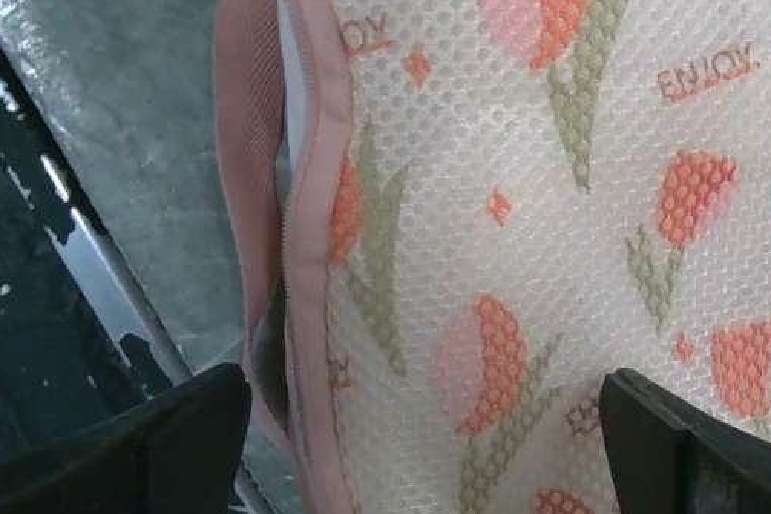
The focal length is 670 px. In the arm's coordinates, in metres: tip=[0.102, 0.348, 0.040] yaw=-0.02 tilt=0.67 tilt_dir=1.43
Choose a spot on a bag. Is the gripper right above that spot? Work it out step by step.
Bag: at (650, 140)
Going straight down, the gripper lands at: (423, 382)
Error right in the image ≈ 0.046 m
Error up in the image ≈ 0.053 m
Image right, in the arm's axes = (cos(yaw), sin(yaw)) = (cos(-0.02), sin(-0.02)) = (1.000, -0.020)
Image up, in the arm's axes = (-sin(yaw), cos(yaw)) = (0.020, 1.000)
Move = error right · image right + error up · image up = 0.046 · (1.000, -0.020) + 0.053 · (0.020, 1.000) = (0.047, 0.052) m
Target = tip + move = (0.102, 0.348) + (0.047, 0.052) = (0.149, 0.400) m
Distance to move = √(0.047² + 0.052²) = 0.070 m
Lined up (within 0.02 m)? 0.070 ≥ 0.02, so no
